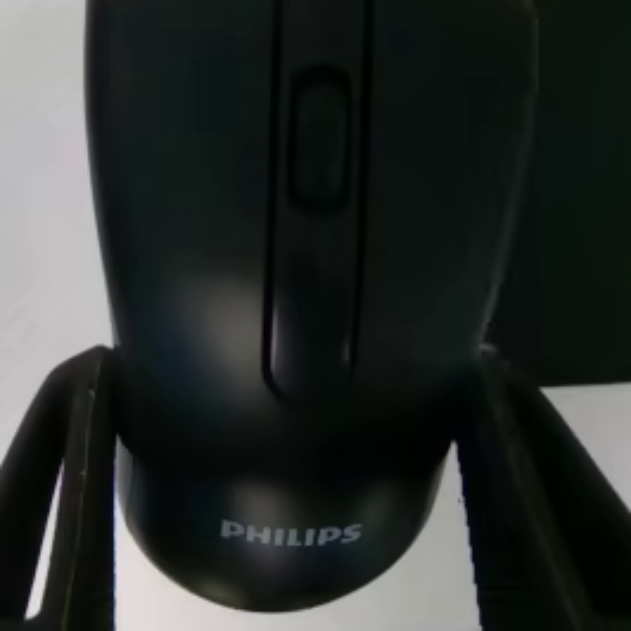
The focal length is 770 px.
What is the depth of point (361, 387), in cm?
10.0
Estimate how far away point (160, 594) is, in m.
0.290
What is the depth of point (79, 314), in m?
0.234
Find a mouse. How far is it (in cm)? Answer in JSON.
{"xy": [311, 107], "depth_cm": 8.9}
